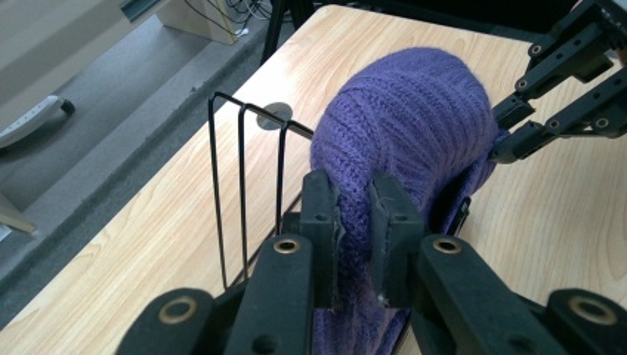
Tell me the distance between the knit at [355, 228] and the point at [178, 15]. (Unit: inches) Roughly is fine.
72
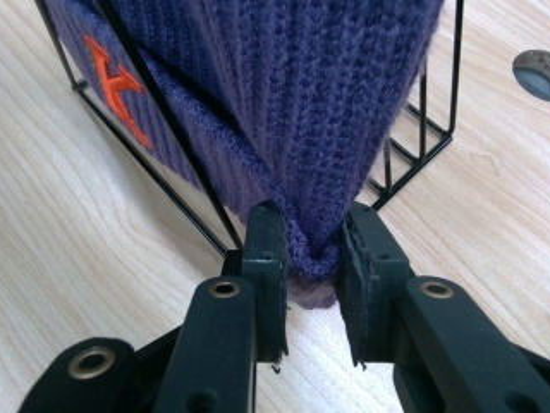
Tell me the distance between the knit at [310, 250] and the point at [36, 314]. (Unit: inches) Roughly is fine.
7
